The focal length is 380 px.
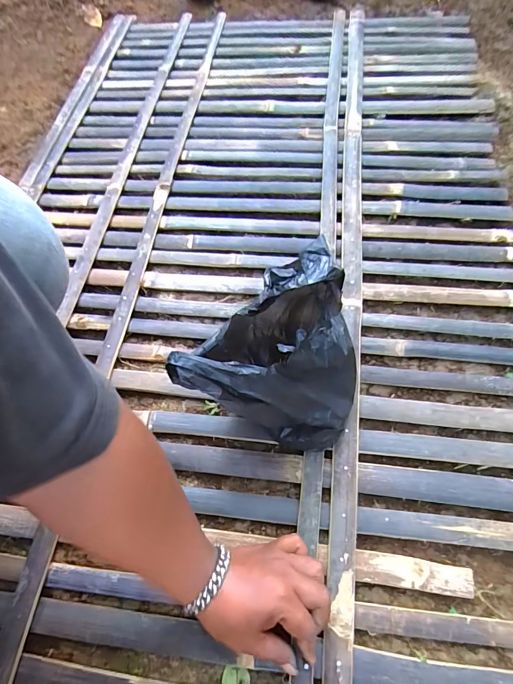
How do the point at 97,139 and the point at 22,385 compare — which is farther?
the point at 97,139

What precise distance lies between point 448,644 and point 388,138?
32.48 inches

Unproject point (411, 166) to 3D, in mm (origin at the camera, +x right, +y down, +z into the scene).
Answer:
(289, -316, 737)

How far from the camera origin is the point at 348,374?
443 mm

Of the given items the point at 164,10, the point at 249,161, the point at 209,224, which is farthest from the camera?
the point at 164,10

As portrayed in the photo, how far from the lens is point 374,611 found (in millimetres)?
368

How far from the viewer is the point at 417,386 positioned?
50.2 cm

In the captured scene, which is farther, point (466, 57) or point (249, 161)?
point (466, 57)

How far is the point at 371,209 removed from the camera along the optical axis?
2.233 feet

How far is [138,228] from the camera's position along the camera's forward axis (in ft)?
2.331

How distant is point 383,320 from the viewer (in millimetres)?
557

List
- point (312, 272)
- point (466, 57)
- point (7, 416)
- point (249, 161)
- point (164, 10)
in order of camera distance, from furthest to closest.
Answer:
point (164, 10), point (466, 57), point (249, 161), point (312, 272), point (7, 416)

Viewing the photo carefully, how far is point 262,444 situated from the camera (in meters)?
0.475

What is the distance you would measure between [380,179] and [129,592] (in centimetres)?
74.7

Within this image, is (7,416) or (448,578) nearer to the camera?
(7,416)

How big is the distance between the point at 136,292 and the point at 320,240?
0.363 metres

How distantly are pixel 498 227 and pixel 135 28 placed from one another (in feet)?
3.516

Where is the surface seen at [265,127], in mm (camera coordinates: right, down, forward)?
(21, -433, 842)

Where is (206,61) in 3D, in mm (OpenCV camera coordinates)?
(-116, -656, 997)

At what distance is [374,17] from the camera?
102.8 cm

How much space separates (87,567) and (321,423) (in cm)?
31.4

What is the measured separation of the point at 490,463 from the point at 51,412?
465 mm

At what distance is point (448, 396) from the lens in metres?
0.495
